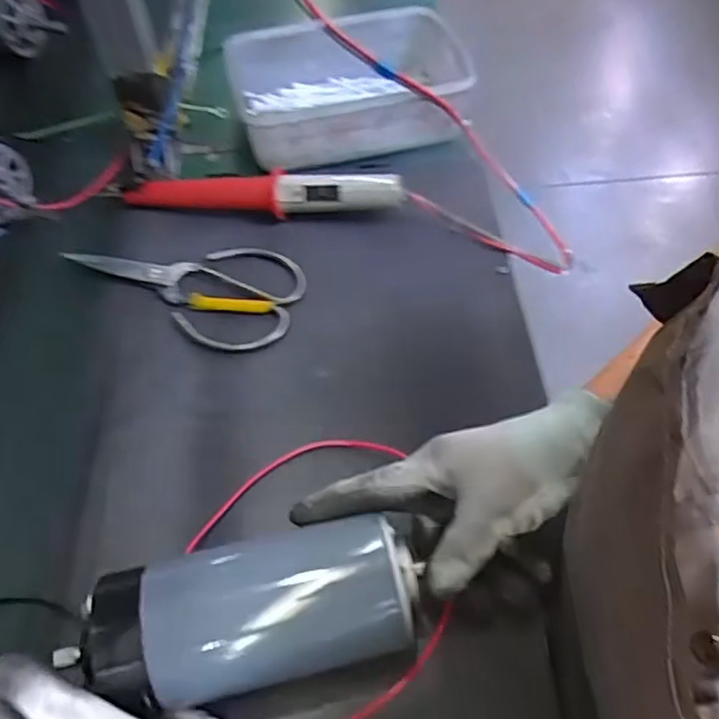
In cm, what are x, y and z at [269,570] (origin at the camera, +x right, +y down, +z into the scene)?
(-4.7, 11.1, 33.9)

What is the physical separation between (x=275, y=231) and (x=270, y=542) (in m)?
0.329

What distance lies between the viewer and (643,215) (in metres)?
1.788

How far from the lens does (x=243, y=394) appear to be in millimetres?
478

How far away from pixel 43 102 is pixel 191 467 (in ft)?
2.431

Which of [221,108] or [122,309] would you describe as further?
[221,108]

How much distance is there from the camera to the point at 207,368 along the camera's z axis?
1.621 feet

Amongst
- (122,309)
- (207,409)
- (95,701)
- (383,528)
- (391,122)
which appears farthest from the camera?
(391,122)

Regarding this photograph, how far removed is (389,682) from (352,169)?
1.594 feet

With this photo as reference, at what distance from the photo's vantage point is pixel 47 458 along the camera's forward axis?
0.451m

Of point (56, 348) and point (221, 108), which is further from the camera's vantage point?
point (221, 108)

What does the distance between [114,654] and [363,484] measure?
0.493ft

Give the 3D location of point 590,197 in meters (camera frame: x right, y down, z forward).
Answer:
(0.657, -0.461, 1.830)

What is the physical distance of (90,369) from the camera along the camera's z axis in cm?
49.7

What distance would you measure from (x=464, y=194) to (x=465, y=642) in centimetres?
48.8

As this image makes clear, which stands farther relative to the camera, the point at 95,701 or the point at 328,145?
the point at 328,145

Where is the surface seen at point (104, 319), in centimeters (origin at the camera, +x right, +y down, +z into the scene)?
(-21.0, -3.3, 53.0)

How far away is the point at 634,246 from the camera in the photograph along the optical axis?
1752mm

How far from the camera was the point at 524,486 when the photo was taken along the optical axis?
0.325m

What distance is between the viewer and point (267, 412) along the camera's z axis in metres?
0.463

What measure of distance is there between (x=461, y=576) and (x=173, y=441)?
0.224 metres

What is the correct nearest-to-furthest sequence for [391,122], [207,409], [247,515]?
[247,515], [207,409], [391,122]

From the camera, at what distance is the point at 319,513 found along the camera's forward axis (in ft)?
1.158
